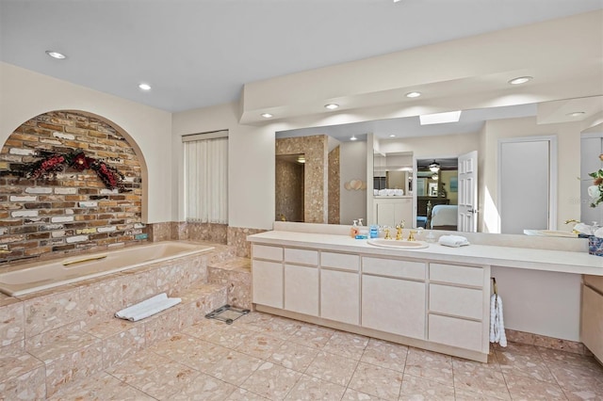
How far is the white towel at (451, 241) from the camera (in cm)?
251.4
